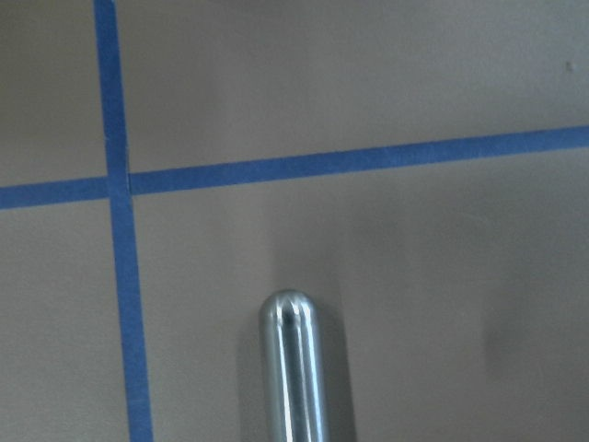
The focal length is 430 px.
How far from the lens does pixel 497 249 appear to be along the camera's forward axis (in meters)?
0.187

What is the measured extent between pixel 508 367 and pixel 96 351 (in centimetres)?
17.7

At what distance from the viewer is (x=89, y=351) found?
18.2 cm

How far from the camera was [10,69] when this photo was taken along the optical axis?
187mm

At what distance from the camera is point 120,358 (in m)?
0.182

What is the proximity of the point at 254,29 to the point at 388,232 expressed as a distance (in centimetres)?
10.8

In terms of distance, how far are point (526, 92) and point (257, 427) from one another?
0.188 m

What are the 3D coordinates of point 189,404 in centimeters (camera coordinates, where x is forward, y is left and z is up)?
(18.2, 4.5, -7.7)

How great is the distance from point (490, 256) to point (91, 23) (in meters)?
0.204

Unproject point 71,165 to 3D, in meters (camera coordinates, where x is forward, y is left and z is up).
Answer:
(0.186, 0.097, 0.025)

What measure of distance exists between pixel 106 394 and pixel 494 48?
0.227m

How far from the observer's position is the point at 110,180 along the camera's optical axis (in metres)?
0.186

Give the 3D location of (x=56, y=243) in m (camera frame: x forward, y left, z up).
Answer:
(0.184, 0.103, -0.009)

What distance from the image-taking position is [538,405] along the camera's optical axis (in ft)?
0.603

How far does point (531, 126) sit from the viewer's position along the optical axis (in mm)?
190

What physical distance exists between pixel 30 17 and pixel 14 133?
5.3 centimetres

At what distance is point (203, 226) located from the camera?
0.608 feet

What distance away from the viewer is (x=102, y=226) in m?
0.185
